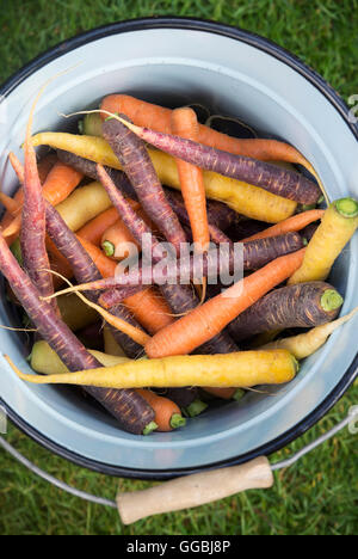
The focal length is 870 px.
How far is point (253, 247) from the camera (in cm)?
59.4
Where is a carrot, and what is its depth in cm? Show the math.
Pixel: (184, 372)
Edge pixels: (19, 376), (296, 367)
Size in pixels = √((296 - 19)² + (376 - 367)²) = 277 px
True size ≈ 18.2 cm
Depth = focal length · true size / size in pixels = 870 · 18.2 / 277 = 57.2 cm
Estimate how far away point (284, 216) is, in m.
0.61
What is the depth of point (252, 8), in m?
0.76
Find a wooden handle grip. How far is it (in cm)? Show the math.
Pixel: (193, 490)
Edge pixels: (118, 510), (271, 471)
Size in pixels = √((271 - 118)² + (510 - 471)²) = 158 px
True size ≈ 10.2 cm
Depth = focal length · true size / size in pixels = 870 · 10.2 / 158 = 56.2 cm
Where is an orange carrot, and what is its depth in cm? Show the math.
Pixel: (205, 133)
Edge pixels: (103, 102), (313, 169)
Size in pixels = √((313 - 103)² + (169 - 102)²) = 220 px
True size ≈ 15.4 cm
Depth = focal length · true size / size in pixels = 870 · 15.4 / 220 = 60.9 cm
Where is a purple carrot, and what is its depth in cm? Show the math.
Pixel: (203, 265)
Edge pixels: (81, 289), (301, 241)
Size in pixels = √((301 - 81)² + (289 - 241)²) = 225 px
True size ≈ 15.3 cm
Depth = focal length · true size / size in pixels = 870 · 15.3 / 225 = 59.2 cm
